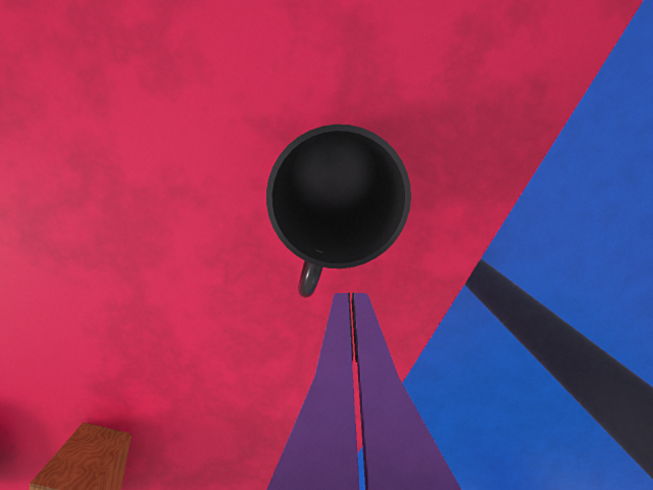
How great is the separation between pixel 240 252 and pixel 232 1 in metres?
0.180

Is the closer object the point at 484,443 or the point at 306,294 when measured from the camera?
the point at 306,294

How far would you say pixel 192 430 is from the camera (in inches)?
13.33

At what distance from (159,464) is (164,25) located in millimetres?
398

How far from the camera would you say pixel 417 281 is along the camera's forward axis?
29.3 centimetres

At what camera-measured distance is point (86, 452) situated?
1.014 ft

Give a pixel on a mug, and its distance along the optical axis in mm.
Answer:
(337,199), 270 mm

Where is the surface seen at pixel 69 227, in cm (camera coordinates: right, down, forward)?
(-20.9, -1.5, 28.0)

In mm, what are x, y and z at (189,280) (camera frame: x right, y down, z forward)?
(-117, 30, 293)

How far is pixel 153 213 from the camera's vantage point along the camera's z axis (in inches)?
10.91

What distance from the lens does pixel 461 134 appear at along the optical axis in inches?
10.21

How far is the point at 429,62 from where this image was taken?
0.806 feet

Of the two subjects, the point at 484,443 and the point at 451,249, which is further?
the point at 484,443

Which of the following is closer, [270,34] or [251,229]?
[270,34]

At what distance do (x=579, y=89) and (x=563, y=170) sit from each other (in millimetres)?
865

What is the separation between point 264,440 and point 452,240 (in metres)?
0.264

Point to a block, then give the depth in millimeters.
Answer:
(87, 461), 302 millimeters

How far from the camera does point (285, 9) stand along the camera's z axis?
23.6 cm

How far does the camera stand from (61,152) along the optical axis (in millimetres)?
264
